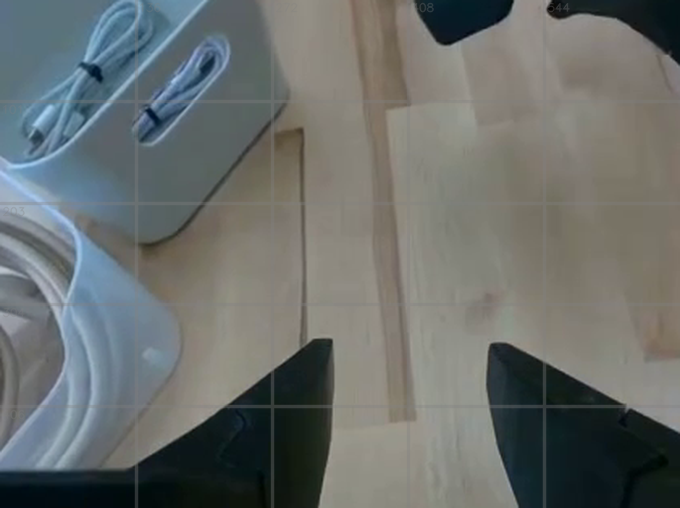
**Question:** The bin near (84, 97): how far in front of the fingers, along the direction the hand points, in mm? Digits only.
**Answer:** 223

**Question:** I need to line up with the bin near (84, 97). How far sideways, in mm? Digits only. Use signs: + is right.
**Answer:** -174

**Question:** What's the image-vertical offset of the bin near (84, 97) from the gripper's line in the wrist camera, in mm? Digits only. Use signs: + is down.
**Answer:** -48

